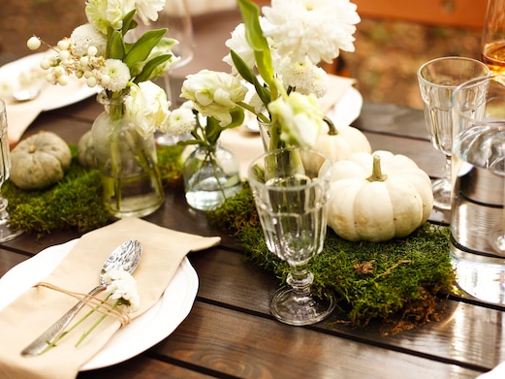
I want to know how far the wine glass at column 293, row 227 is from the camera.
101.6 centimeters

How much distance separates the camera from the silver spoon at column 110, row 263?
113.3 centimeters

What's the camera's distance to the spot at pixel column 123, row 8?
112.3 centimeters

